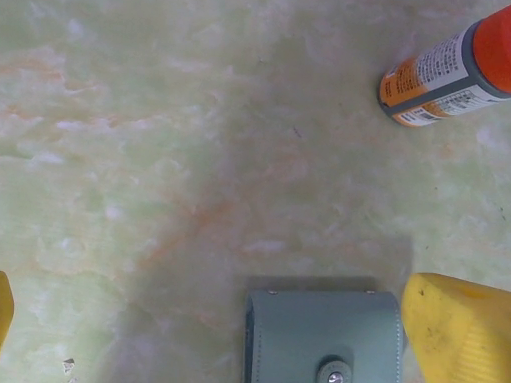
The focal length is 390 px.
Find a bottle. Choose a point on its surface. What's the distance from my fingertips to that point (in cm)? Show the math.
Where the fingertips would meet: at (205, 267), depth: about 9.5 cm
Bottle: at (456, 66), depth: about 24.1 cm
Ahead = object depth - fingertip depth = 24.1 - 9.5 = 14.6 cm
Right of the fingertips: about 15.7 cm
Down from the fingertips: about -7.8 cm
Total distance = sqrt(ahead^2 + right^2 + down^2) = sqrt(14.6^2 + 15.7^2 + (-7.8)^2) = 22.8 cm
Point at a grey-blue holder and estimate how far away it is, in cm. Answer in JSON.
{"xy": [324, 340], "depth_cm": 24.9}
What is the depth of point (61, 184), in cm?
25.8
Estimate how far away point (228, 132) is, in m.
0.29
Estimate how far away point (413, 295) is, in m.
0.09
